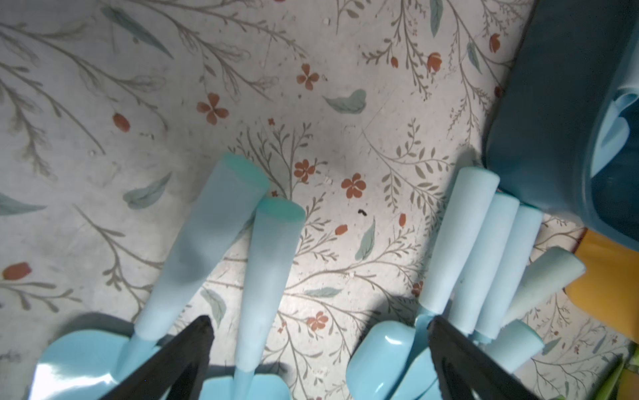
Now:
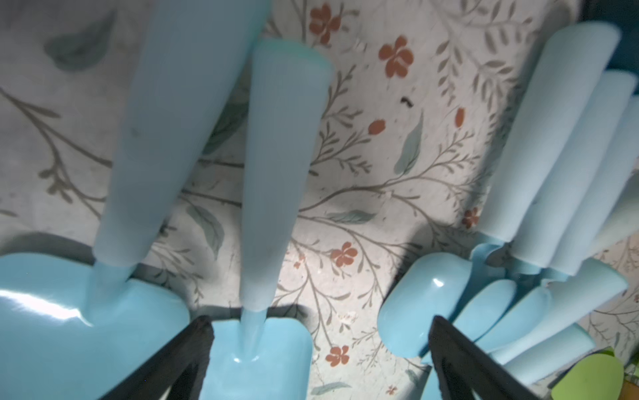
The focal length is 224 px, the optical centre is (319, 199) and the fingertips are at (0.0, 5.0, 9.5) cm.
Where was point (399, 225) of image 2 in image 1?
[361, 297]
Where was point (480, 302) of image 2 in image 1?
[423, 361]
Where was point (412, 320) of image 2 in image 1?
[373, 373]
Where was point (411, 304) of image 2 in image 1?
[371, 361]
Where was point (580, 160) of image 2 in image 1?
[487, 254]
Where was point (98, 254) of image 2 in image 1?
[137, 330]
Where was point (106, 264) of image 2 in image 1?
[141, 338]
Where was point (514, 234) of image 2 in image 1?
[444, 308]
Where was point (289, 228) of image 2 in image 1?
[274, 307]
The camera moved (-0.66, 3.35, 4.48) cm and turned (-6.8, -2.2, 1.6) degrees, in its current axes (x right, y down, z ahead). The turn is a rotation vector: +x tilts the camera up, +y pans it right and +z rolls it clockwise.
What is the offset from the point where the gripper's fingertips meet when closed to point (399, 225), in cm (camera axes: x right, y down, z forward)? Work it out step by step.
In image 1: (361, 297)
Lens distortion: small, but non-square pixels can throw off triangulation
Depth by eye ≈ 13.2 cm
Right of the camera = (x - centre x) · depth / focal length = (399 - 319) · 13.2 / 224 = 4.7 cm
Down from the camera = (y - centre y) · depth / focal length = (225 - 199) · 13.2 / 224 = 1.5 cm
From the fingertips = (right, down, depth) - fingertips = (4.7, 1.5, 13.2) - (0.0, 5.0, 9.5) = (4.7, -3.5, 3.7) cm
Between the fingers? no
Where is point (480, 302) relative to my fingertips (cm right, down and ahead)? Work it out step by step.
In image 1: (423, 361)
Lens distortion: small
Corrected for the turn = (423, 361) rotated by (6.8, 2.2, -1.6) degrees = (429, 323)
Shift in x = 429 - 480 = -51 px
Pixels from centre = 429 - 319 = 110 px
Depth = (focal length · move right - pixels from centre · move ahead) / shift = (224 · (-0.66) - 110 · 4.48) / (-51) = (-147.84 - 492.8) / (-51) = -640.64 / (-51) = 12.6 cm
Right of the camera ≈ 9.1 cm
Down from the camera ≈ 5.4 cm
From the fingertips = (right, down, depth) - fingertips = (9.1, 5.4, 12.6) - (0.0, 5.0, 9.5) = (9.1, 0.4, 3.1) cm
Between the fingers? no
